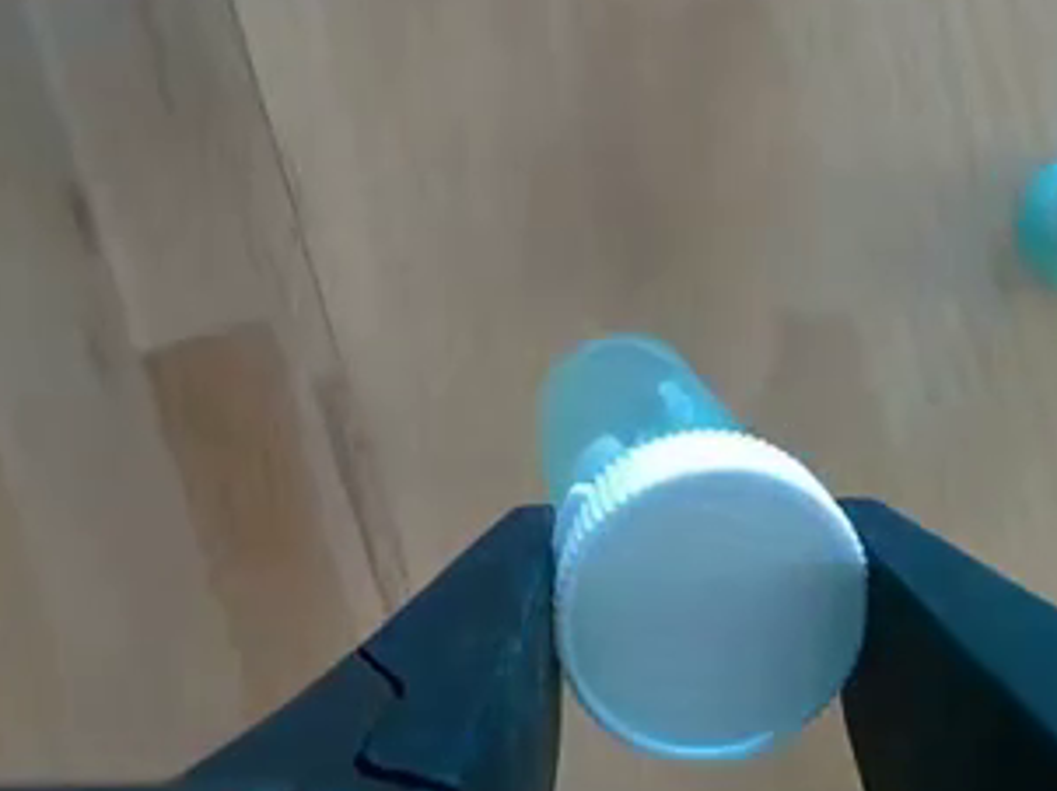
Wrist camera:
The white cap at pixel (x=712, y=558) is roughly 0.025 metres across.
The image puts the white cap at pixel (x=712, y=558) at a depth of 0.090 metres.
